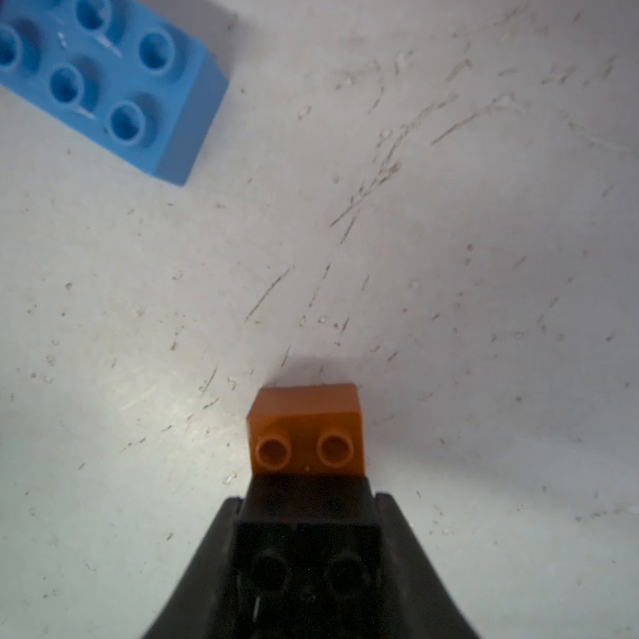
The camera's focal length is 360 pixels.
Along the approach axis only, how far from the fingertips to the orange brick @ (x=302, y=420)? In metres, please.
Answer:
0.011 m
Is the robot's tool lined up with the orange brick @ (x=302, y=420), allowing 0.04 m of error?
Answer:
yes
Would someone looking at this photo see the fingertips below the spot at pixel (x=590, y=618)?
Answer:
no
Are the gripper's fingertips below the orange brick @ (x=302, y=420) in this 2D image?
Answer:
yes
